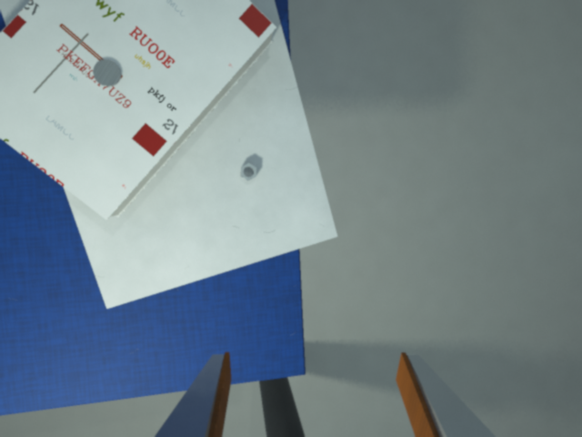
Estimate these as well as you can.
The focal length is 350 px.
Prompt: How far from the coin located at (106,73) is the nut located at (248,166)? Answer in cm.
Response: Approximately 15.1 cm

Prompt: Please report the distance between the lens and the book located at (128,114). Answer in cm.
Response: Approximately 31.9 cm

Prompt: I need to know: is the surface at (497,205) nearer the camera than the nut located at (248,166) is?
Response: Nope

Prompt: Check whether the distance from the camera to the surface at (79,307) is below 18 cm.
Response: Nope

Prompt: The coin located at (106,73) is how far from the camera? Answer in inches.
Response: Approximately 12.3 in

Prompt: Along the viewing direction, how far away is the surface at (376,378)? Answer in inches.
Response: Approximately 53.8 in

